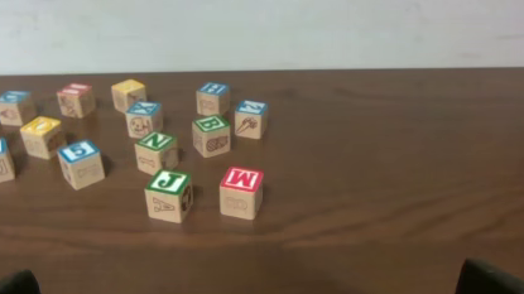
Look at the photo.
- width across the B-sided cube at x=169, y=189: 3.7 cm
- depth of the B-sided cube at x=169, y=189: 32.7 cm
